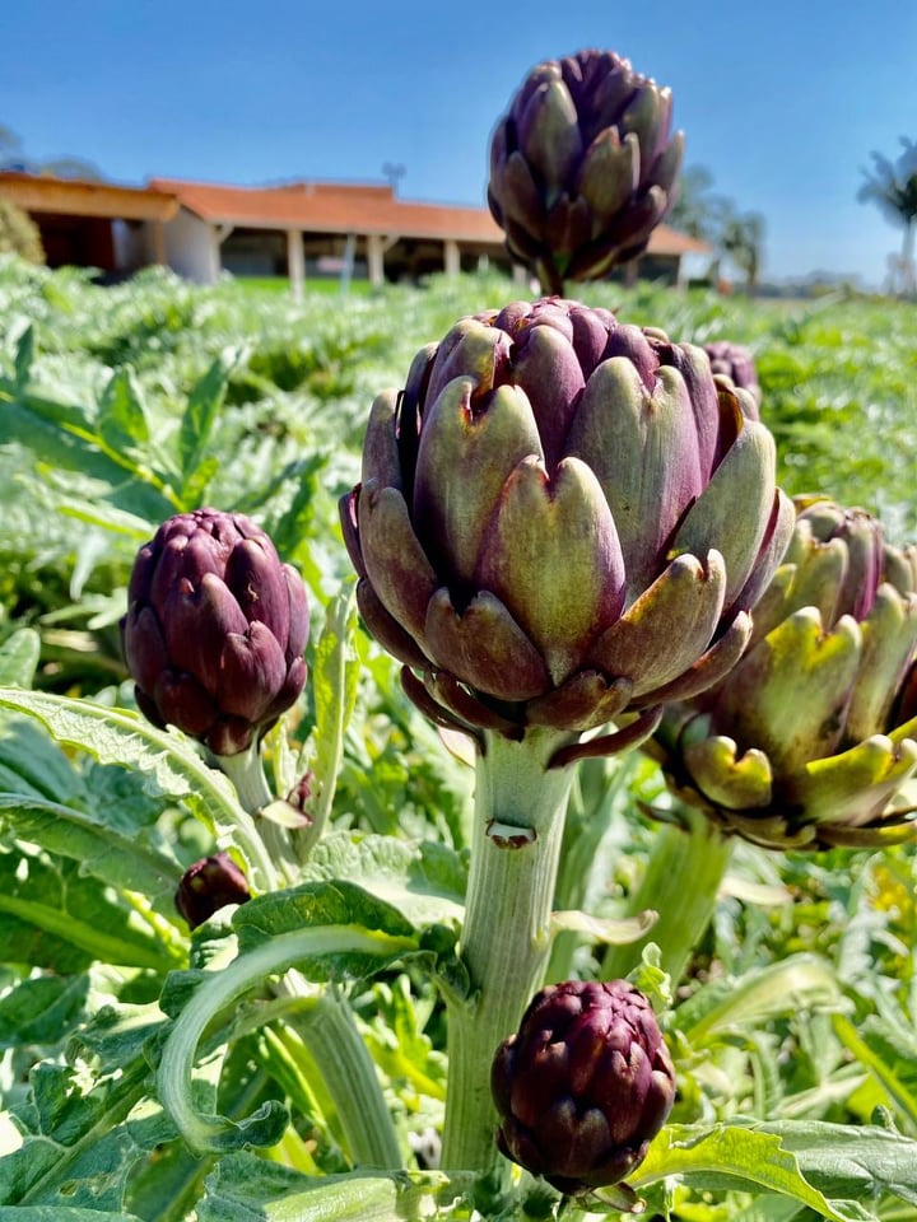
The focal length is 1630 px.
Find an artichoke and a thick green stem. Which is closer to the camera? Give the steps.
Artichoke: pixel (559, 519), depth ≈ 34.5 cm
Thick green stem: pixel (503, 928), depth ≈ 42.2 cm
Depths: 34.5 < 42.2
Closer to the camera: artichoke
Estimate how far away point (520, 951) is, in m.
0.425
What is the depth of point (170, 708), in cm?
45.9
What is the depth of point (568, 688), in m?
0.361
